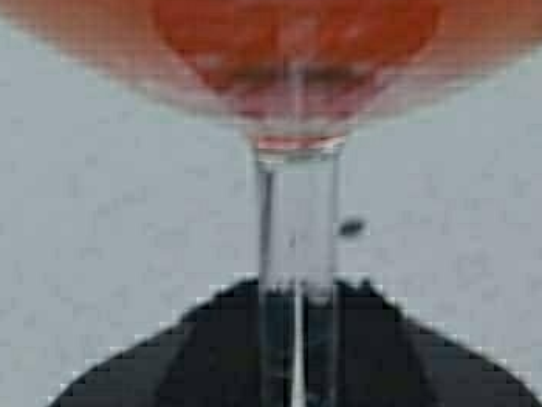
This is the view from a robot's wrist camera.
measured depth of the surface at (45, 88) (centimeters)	34
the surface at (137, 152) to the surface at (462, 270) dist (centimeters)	11
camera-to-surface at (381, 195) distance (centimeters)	27
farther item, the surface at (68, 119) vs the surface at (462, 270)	surface at (68, 119)
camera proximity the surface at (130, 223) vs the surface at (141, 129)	surface at (130, 223)
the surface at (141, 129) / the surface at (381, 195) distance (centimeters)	8
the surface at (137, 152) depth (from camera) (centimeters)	30
